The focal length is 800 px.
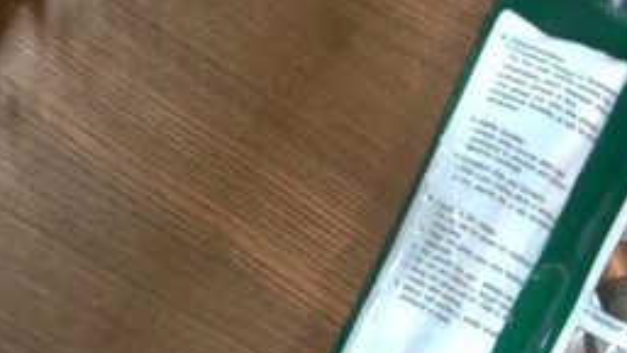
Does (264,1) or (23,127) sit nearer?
(23,127)

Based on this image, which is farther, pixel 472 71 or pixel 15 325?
pixel 472 71

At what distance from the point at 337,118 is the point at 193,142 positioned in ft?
0.178

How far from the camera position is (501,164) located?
292mm

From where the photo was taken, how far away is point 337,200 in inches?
11.65

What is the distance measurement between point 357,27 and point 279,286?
0.334 ft

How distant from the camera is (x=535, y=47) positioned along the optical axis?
0.998 feet

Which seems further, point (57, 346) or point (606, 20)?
point (606, 20)

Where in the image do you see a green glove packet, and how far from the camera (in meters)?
(550,351), 0.283 meters

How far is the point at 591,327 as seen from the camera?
0.940ft

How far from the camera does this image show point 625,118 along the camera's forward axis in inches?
11.86

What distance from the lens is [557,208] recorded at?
0.958 ft

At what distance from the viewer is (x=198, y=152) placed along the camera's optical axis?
0.959ft

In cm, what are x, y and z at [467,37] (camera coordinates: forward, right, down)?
(31.6, 5.7, -5.1)

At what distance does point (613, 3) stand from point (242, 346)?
0.187 meters

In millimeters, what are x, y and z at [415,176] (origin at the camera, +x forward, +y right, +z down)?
(301, 37, 1)

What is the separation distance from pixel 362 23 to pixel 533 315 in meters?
0.125

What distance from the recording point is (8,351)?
0.881 ft
